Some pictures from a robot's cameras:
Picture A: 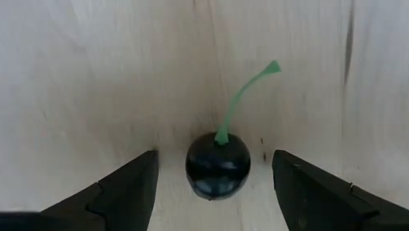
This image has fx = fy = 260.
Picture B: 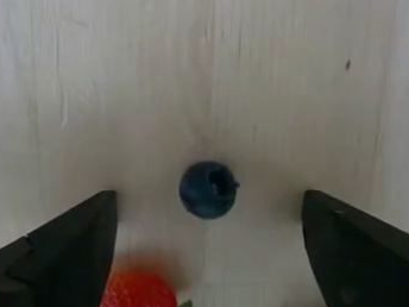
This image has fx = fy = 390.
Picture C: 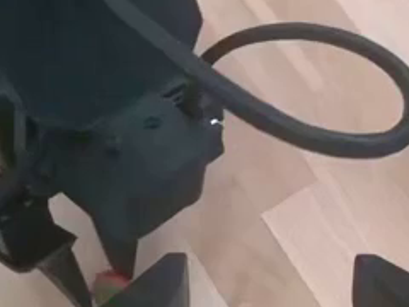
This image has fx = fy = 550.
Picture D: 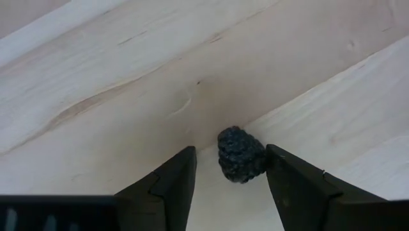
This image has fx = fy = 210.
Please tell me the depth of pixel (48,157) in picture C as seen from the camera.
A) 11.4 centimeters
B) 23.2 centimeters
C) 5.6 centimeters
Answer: B
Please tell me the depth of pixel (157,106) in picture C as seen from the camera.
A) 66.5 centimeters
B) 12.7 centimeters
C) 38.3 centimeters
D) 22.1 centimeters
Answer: D
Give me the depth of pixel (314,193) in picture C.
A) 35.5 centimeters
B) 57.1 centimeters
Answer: A
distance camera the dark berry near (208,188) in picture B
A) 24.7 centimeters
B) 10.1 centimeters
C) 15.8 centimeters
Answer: B
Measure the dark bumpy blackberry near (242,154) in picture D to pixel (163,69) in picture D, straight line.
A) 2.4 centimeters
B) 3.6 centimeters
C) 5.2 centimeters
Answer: C
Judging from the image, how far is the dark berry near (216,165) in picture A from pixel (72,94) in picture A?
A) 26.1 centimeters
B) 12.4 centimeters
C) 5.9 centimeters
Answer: C
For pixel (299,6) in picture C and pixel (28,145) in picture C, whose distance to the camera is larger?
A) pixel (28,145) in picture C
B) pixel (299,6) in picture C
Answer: B
